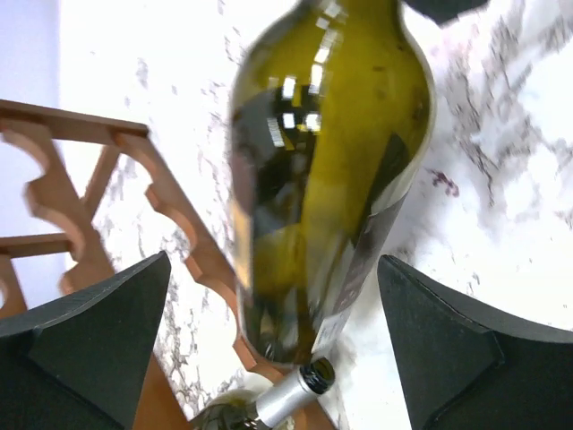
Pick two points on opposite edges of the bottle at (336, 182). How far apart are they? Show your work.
Physical span ≈ 6.6 cm
Endpoints: (233, 182), (410, 182)
Span in the image = 410 - 233 = 177 px
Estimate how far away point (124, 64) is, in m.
0.469
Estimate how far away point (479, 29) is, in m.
0.219
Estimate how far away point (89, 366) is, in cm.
8.9
